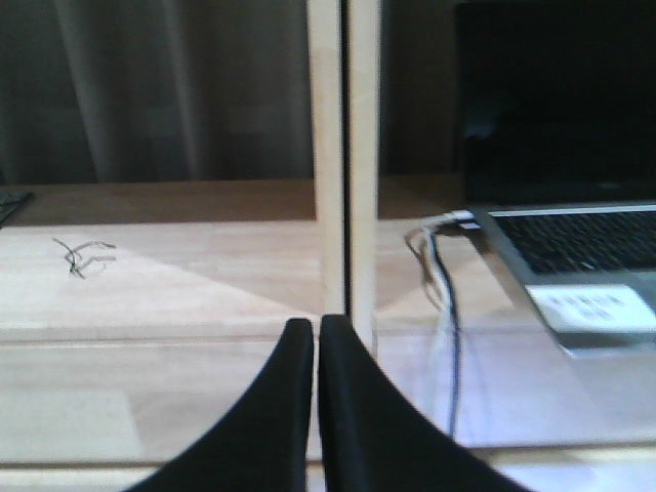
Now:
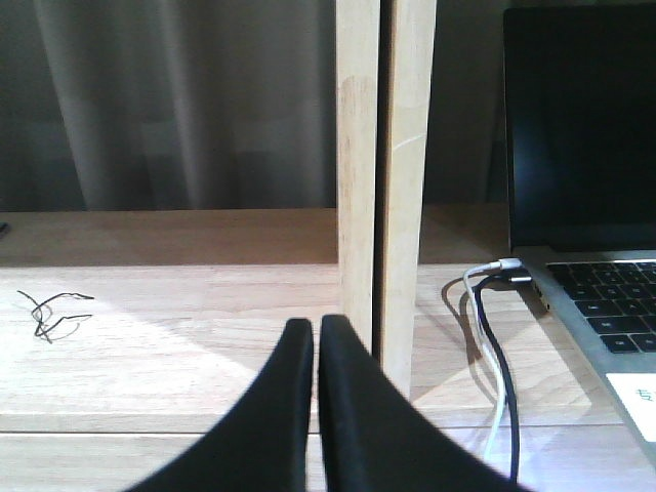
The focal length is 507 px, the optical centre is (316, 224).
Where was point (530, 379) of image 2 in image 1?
[471, 296]
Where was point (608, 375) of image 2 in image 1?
[532, 290]
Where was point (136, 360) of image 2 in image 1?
[156, 288]
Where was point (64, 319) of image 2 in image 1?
[93, 261]
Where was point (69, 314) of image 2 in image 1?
[96, 258]
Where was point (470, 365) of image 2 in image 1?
[424, 287]
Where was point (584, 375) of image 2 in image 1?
[512, 291]
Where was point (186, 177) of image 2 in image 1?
[186, 155]
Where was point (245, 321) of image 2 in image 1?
[243, 261]
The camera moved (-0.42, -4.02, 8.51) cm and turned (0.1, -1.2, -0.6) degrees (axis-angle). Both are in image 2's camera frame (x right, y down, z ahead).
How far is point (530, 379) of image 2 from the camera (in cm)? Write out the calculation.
Match in image 1: (471, 296)
Lens distortion: small
With the camera's turn undone = (471, 296) rotated by (-0.1, 1.2, 0.6) degrees = (482, 299)
Shift in y = 299 - 379 = -80 px
Pixels from centre = 299 - 224 = 75 px
Depth = (focal length * move down - pixels from centre * move ahead) / shift = (507 * (-4.02) - 75 * 8.51) / (-80) = (-2038.14 - 638.25) / (-80) = -2676.39 / (-80) = 33.5 cm
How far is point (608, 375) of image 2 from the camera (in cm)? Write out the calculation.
Match in image 1: (532, 290)
Lens distortion: small
With the camera's turn undone = (532, 290) rotated by (-0.1, 1.2, 0.6) degrees = (544, 294)
Shift in y = 294 - 375 = -81 px
Pixels from centre = 294 - 224 = 70 px
Depth = (focal length * move down - pixels from centre * move ahead) / shift = (507 * (-4.02) - 70 * 8.51) / (-81) = (-2038.14 - 595.7) / (-81) = -2633.84 / (-81) = 32.5 cm
